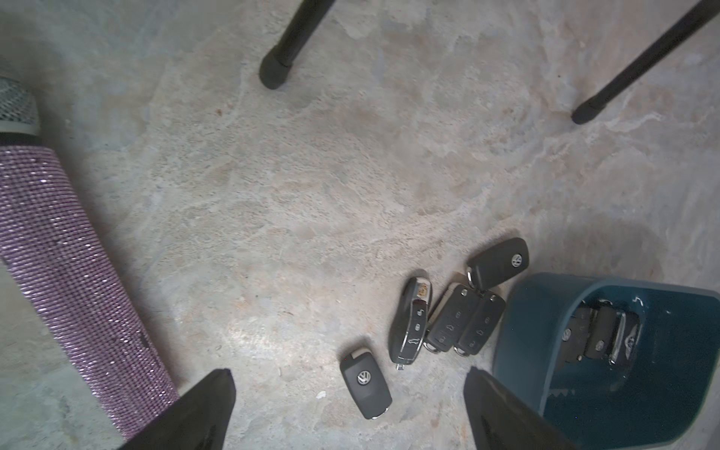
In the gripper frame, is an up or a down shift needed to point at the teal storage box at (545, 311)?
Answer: down
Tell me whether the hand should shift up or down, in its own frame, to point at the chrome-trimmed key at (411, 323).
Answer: down
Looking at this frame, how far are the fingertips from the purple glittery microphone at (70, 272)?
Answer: 17.2 centimetres
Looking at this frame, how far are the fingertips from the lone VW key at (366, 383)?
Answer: 14.8 centimetres
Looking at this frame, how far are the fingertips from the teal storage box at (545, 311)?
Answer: 21.8 centimetres
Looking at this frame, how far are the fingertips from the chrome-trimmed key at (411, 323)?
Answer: 14.1 centimetres
